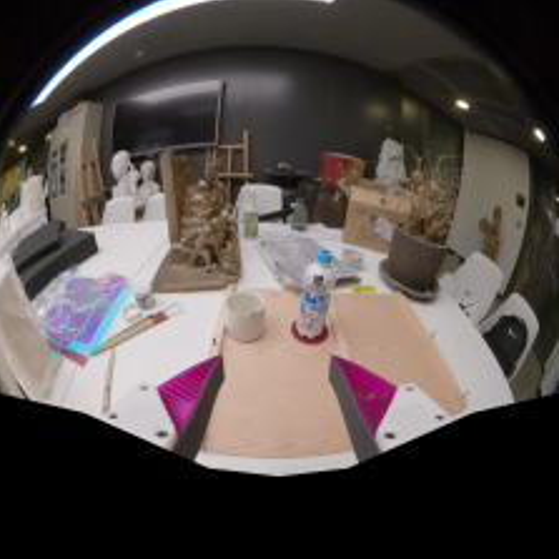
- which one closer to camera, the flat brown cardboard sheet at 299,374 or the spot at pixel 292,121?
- the flat brown cardboard sheet at 299,374
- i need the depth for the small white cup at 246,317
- 0.43 m
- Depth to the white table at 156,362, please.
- 0.39 m
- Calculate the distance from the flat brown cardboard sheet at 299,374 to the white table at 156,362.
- 0.30 m
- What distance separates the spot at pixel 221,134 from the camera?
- 2.02 m
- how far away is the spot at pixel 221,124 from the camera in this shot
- 1.95 m
